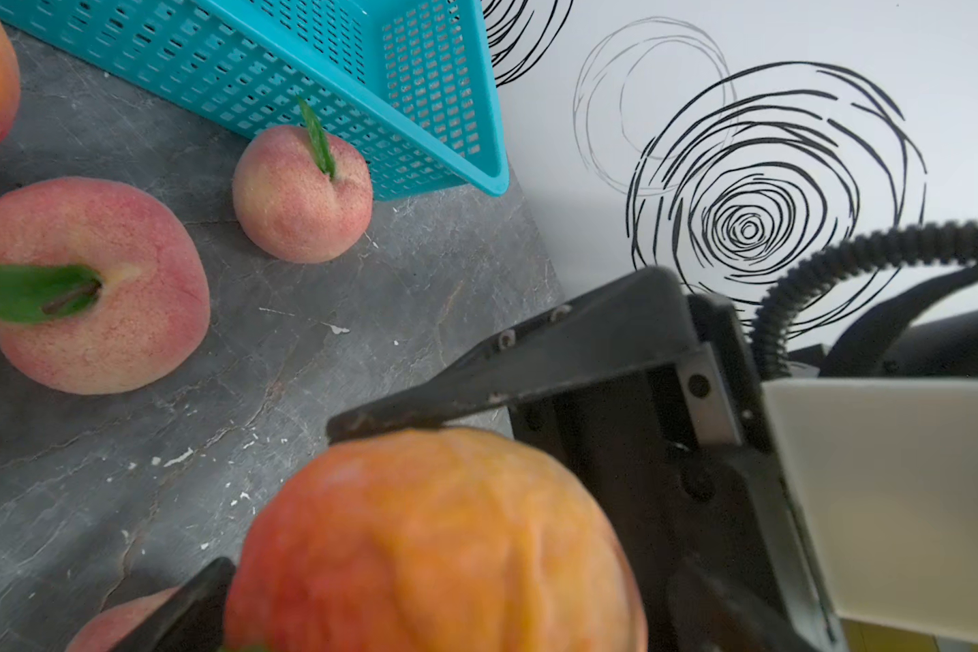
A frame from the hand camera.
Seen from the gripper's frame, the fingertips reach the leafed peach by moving 82 mm left, 32 mm up and 184 mm forward.
